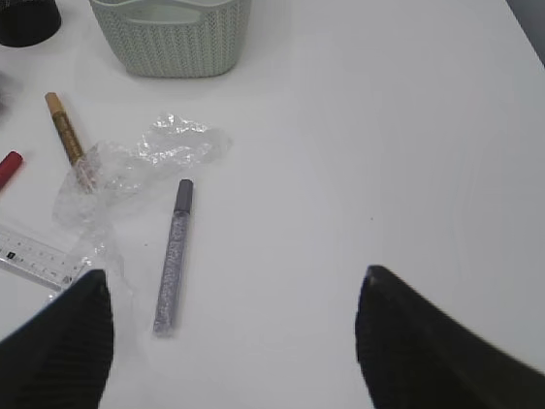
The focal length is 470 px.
Prompt: If a robot told to pick up whichever of the silver glue pen @ (174, 252) or the gold glue pen @ (65, 127) is on the left grabbed the wrong one, which did it grab?
Response: the silver glue pen

Prompt: If the image is turned a quarter turn counterclockwise, does the silver glue pen @ (174, 252) end up higher or lower than the gold glue pen @ (65, 127)?
Response: higher

